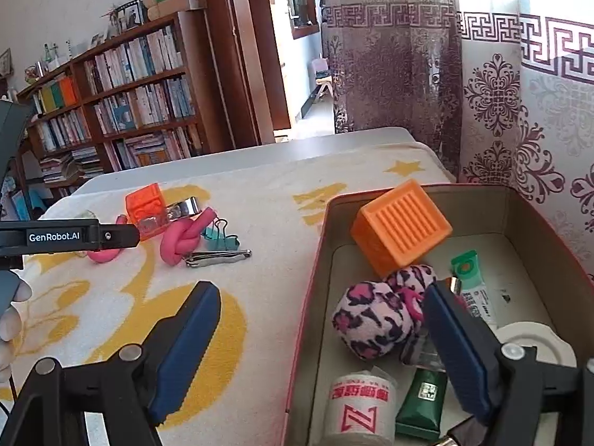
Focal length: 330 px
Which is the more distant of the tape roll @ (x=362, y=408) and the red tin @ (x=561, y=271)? the red tin
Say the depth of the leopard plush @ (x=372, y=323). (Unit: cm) 18.1 centimeters
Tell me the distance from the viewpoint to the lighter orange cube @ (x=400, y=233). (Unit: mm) 227 millimeters
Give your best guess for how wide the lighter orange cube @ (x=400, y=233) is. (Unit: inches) 2.7 inches
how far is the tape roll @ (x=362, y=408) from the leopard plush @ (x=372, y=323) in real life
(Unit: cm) 5.6 centimeters
